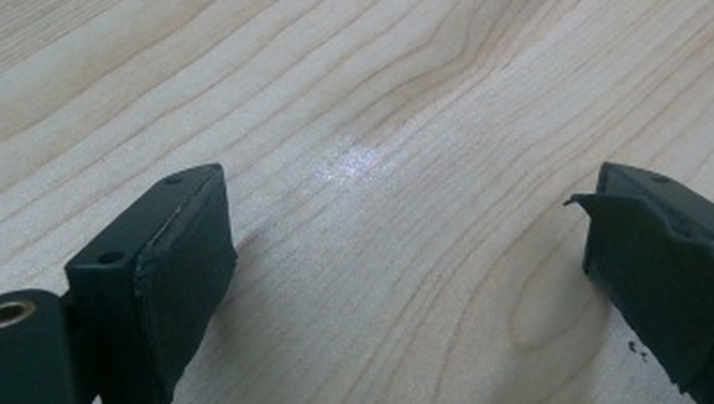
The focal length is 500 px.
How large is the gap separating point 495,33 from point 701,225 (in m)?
0.081

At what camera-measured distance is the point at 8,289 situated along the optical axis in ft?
0.344

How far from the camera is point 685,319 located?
2.60 inches

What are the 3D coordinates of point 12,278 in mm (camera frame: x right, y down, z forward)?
(-71, 16, 106)

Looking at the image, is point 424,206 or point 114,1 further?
point 114,1

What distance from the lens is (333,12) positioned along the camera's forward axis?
135 millimetres

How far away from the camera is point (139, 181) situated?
0.115m

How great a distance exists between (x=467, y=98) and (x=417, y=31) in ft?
0.079

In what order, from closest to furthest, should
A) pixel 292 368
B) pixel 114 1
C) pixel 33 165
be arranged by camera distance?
pixel 292 368, pixel 33 165, pixel 114 1

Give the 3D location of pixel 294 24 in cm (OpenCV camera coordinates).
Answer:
(-1.6, -4.7, 13.3)

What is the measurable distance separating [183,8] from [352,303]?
93 mm

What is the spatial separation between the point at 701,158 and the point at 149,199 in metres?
0.119

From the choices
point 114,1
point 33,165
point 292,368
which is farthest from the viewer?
point 114,1

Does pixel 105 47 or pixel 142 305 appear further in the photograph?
pixel 105 47

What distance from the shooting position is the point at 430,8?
13.4cm

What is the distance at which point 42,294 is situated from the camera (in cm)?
6.7

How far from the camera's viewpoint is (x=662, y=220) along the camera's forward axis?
0.229 feet

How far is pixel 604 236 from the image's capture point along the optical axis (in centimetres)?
8.4

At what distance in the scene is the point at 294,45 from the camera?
5.12 inches

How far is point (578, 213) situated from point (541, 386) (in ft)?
0.127

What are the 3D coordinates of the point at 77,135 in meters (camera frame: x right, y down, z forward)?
(-0.066, -0.016, 0.120)

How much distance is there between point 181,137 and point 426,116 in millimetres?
58

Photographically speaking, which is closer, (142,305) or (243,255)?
(142,305)
